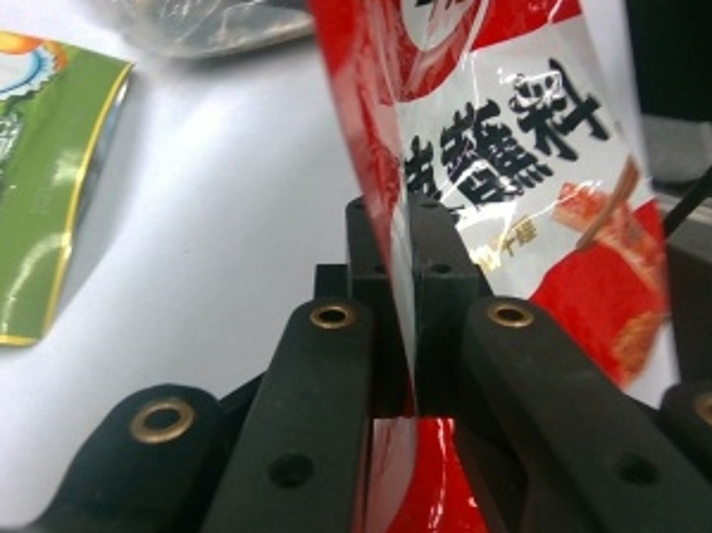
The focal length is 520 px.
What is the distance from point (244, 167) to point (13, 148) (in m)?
0.079

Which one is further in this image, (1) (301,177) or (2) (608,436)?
(1) (301,177)

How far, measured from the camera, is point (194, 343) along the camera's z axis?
161mm

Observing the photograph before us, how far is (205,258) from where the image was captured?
0.181 metres

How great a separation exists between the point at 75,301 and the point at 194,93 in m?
0.115

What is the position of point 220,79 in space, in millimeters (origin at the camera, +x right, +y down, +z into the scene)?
(-64, -89, 244)

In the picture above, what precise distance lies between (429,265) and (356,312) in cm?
1.5

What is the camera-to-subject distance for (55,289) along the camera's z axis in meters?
0.158

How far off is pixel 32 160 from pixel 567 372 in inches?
6.77

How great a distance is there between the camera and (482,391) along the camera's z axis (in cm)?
7.2

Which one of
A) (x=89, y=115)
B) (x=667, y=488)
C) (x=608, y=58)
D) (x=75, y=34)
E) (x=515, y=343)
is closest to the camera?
(x=667, y=488)

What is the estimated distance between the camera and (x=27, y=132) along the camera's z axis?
17.1 cm

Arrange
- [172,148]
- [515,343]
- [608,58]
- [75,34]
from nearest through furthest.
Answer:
[515,343] → [172,148] → [75,34] → [608,58]

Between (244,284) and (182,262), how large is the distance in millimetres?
23

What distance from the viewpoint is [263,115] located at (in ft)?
0.763

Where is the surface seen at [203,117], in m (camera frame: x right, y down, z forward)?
(-0.067, -0.065, 0.226)

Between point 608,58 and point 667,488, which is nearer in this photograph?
point 667,488

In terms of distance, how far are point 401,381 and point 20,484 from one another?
4.27 inches

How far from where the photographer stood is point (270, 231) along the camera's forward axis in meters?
0.192

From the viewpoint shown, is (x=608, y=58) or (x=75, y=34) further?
(x=608, y=58)

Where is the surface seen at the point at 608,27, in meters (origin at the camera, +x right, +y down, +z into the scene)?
(0.163, -0.154, 0.328)

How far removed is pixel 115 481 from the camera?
0.172ft

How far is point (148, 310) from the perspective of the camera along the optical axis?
0.165 meters
